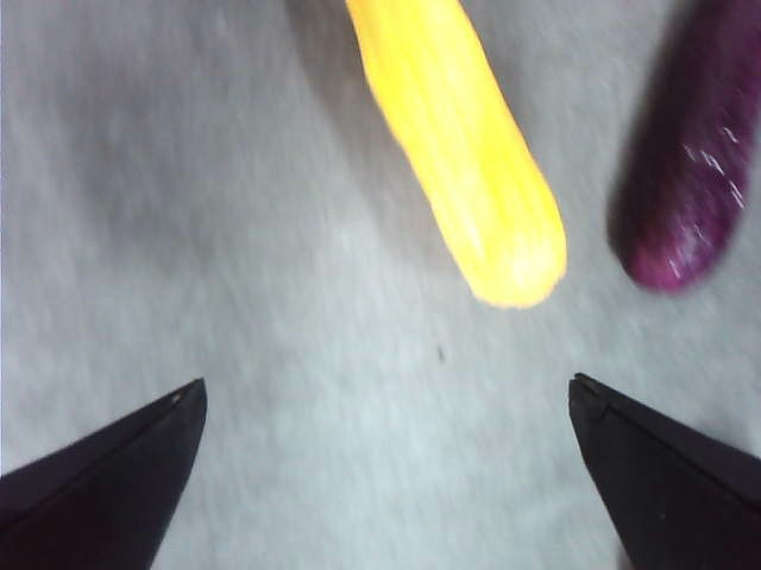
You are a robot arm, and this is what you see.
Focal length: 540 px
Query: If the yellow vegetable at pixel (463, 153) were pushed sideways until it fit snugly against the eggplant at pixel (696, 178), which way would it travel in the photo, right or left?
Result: Right
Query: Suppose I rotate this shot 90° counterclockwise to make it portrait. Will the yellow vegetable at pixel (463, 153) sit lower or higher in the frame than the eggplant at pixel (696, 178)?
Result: Lower
